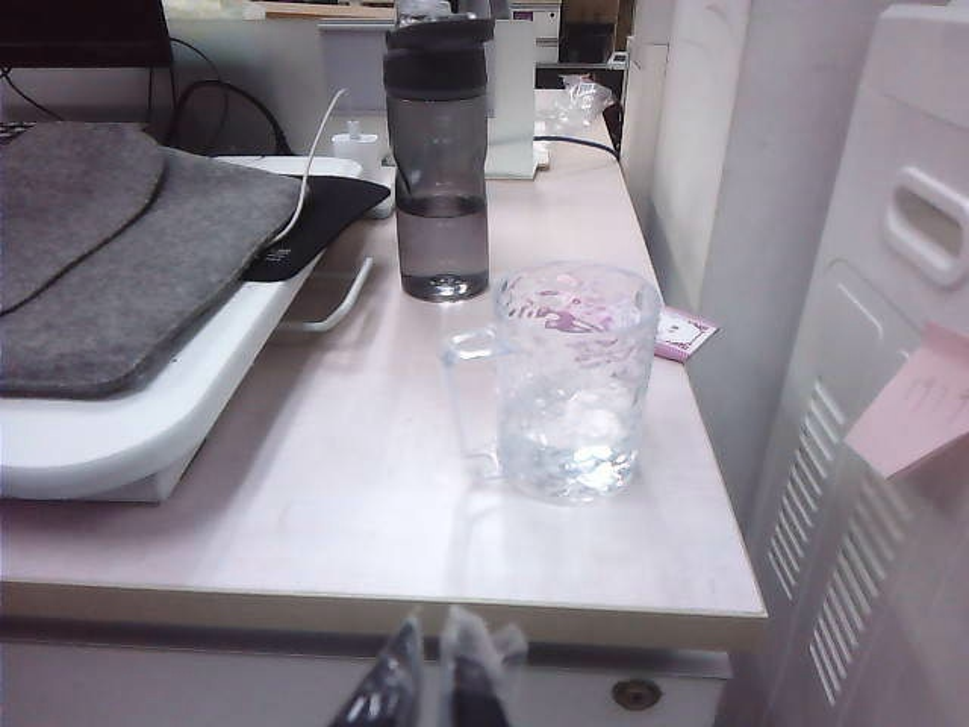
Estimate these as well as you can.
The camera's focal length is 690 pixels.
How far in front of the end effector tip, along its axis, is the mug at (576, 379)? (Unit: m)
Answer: 0.19 m ahead.
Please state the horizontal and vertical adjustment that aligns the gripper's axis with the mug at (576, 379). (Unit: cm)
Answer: Shift 4 cm to the right and 7 cm down.
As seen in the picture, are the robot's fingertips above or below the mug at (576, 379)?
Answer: The robot's fingertips appear below the mug at (576, 379) in the picture.
